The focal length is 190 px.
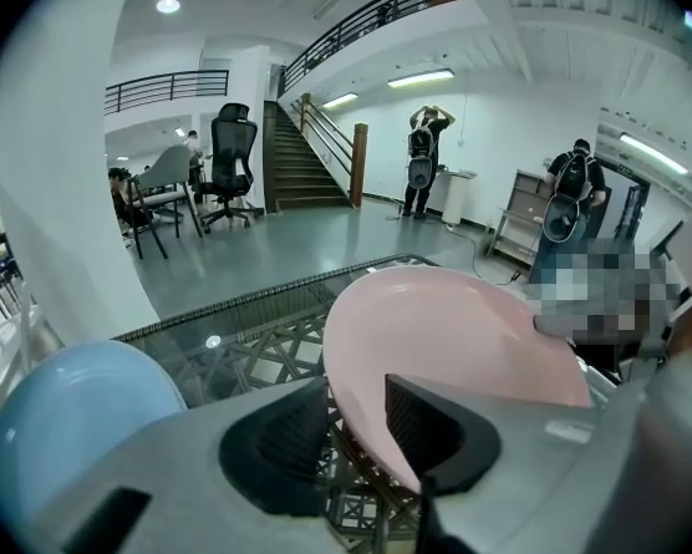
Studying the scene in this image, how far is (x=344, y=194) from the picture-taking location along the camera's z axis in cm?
305.9

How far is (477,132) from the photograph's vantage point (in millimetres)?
2246

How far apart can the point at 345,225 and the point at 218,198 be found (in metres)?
1.391

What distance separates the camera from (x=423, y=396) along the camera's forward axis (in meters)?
0.066

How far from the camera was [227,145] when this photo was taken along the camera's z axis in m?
1.307

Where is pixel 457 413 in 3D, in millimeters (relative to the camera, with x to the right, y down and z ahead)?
(40, 49, 51)

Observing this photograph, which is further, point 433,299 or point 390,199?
point 390,199

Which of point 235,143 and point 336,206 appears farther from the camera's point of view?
point 336,206

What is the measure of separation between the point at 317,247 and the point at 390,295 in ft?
4.287

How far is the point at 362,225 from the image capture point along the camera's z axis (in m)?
2.035

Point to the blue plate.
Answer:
(62,421)

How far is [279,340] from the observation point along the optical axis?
18.1cm

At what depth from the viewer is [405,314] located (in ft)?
0.550

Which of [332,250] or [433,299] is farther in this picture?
[332,250]

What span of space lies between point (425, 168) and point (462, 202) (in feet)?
2.613

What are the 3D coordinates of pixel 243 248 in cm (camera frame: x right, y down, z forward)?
(-77.2, -22.0, 131.4)

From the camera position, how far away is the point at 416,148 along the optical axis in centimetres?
209.0

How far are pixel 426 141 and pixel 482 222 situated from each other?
1716 mm
